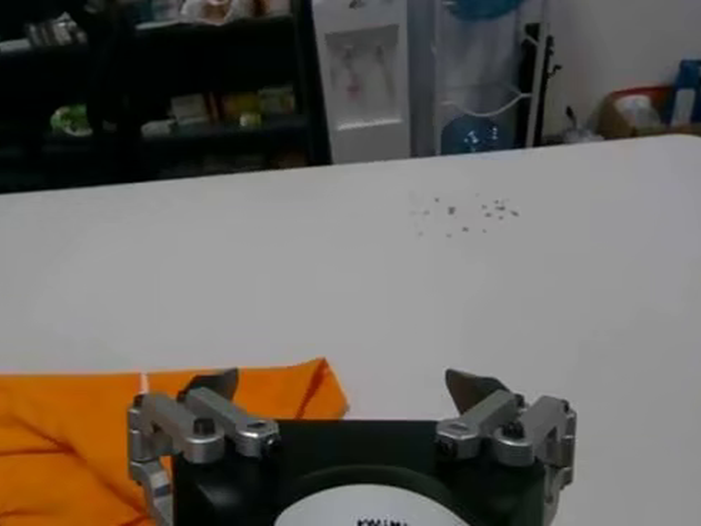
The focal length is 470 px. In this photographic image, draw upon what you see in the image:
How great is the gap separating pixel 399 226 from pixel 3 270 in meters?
0.494

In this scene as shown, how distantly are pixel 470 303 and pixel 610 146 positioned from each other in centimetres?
36.8

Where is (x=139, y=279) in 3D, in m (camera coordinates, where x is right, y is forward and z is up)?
(-0.239, 0.512, -0.018)

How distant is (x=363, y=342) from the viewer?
403mm

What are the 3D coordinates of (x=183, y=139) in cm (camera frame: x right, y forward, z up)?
(-67.2, 183.5, 49.5)

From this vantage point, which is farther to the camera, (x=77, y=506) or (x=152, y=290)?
(x=152, y=290)

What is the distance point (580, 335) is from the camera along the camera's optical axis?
38.7 cm

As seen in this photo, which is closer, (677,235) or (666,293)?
(666,293)

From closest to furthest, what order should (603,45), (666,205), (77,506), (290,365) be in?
(77,506) < (290,365) < (666,205) < (603,45)

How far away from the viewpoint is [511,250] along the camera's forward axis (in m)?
0.483

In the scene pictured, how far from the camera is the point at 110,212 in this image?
649 mm

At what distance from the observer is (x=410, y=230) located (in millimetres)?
531

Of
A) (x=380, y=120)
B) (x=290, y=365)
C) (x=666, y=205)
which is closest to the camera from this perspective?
(x=290, y=365)

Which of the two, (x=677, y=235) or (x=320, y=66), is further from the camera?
(x=320, y=66)

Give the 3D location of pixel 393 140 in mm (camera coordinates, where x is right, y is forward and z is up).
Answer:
(154, 1736, 449)

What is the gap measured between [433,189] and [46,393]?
471 mm

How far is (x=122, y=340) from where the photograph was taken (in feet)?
1.425

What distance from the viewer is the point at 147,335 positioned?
43.6 cm

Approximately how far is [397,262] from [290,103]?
5.172 ft

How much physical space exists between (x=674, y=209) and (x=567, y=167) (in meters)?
0.133

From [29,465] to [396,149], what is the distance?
5.211 ft

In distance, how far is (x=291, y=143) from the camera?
6.965 ft

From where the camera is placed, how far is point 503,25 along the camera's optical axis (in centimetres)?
184.2
